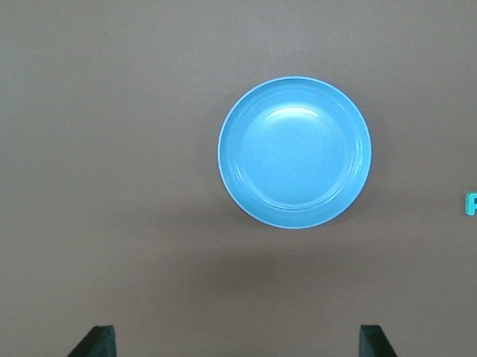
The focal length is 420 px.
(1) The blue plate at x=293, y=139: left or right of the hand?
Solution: right
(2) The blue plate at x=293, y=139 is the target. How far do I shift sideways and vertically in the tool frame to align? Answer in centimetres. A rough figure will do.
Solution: 5 right / 8 up
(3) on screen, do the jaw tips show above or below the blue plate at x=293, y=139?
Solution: below
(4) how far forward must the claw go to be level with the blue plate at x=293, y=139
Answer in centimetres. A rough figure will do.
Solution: 39
